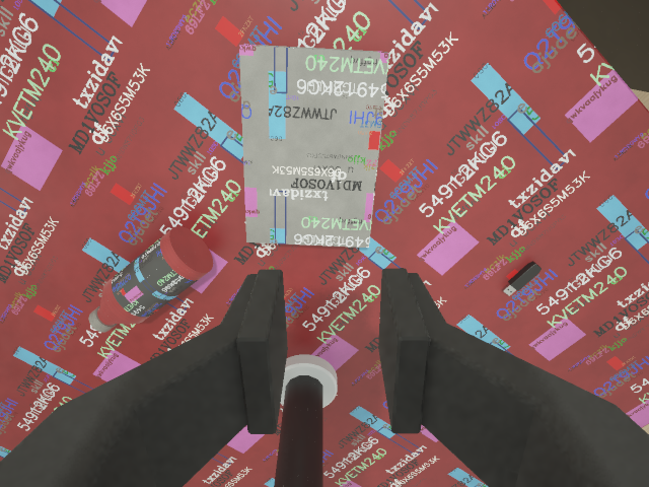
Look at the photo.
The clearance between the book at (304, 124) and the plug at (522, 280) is 7.2 inches.
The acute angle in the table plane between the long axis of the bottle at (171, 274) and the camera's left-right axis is 38°.
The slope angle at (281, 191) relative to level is 0°.
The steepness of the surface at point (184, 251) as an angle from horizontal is 90°.
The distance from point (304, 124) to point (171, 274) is 8.2 inches.
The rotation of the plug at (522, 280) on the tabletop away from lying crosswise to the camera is 53°.
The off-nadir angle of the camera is 27°.
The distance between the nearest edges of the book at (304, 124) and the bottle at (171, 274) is 2.0 inches.
